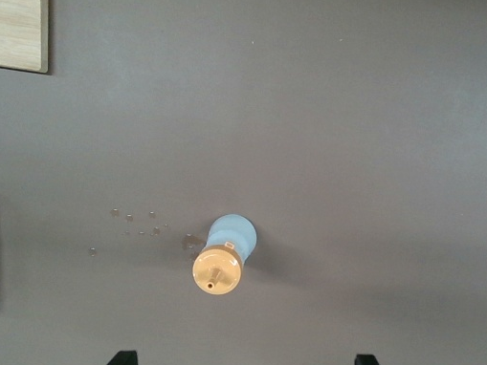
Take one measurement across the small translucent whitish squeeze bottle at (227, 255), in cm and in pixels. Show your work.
Physical size ≈ 4.8 cm
Opposite edges: (205, 245), (243, 263)
Apparent size = √((243 − 205)² + (263 − 245)²) = 42 px
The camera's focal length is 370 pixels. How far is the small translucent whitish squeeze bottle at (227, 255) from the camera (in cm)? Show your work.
Distance from the camera = focal length × physical size ÷ apparent size = 370 × 4.8 ÷ 42 = 42.3 cm
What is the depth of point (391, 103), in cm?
50.9
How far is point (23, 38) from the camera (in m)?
0.49
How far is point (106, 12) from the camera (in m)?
0.49
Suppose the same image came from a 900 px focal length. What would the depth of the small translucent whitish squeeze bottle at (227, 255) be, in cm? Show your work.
Distance from the camera = focal length × physical size ÷ apparent size = 900 × 4.8 ÷ 42 = 102.9 cm
